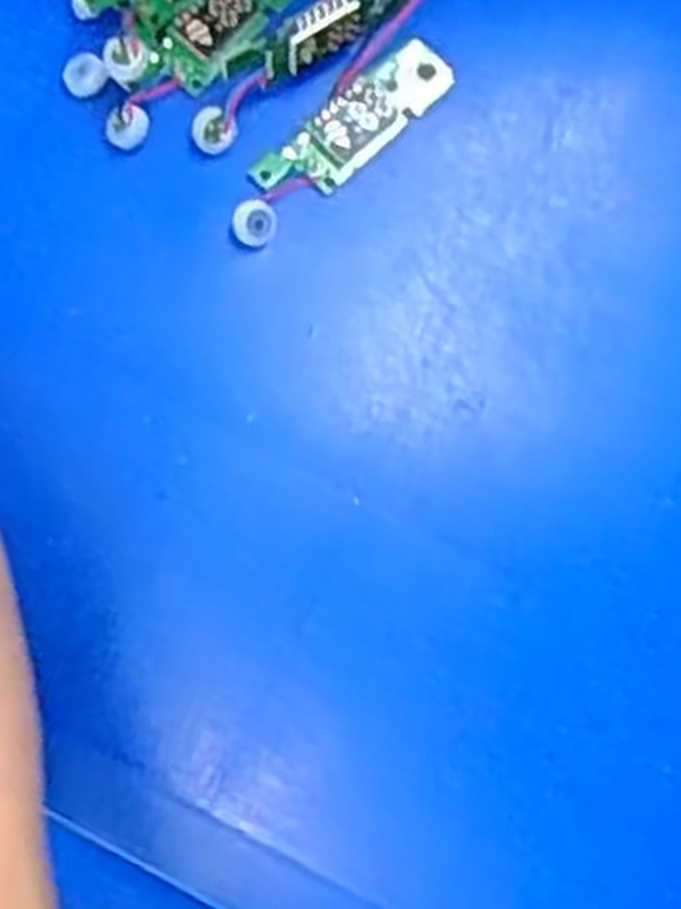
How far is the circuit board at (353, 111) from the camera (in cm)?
23.5
